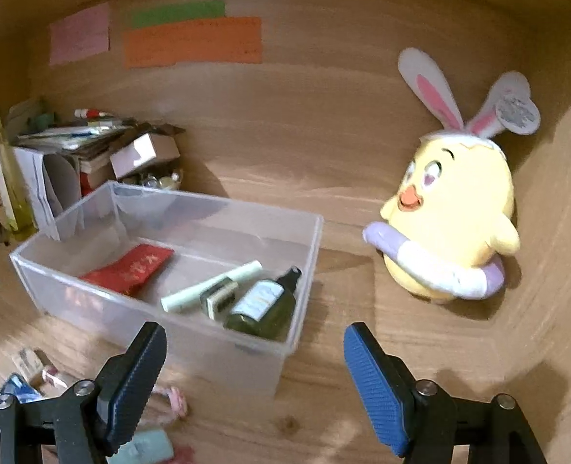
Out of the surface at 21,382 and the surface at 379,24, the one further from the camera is the surface at 379,24.
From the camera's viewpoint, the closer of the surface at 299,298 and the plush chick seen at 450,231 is the surface at 299,298.
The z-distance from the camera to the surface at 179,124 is 39cm.
